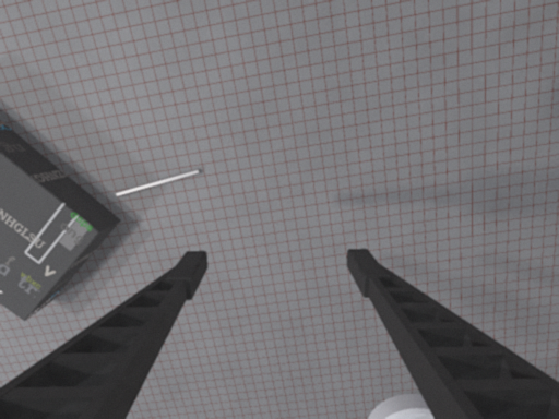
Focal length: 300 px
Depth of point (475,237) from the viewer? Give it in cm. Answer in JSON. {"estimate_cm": 26.9}
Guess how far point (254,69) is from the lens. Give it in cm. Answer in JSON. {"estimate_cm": 23.8}
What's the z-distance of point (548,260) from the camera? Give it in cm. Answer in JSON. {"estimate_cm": 27.3}
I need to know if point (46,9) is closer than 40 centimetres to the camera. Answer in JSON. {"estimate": true}
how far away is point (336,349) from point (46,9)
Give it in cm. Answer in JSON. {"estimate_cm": 38.8}
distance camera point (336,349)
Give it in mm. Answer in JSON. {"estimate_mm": 305}
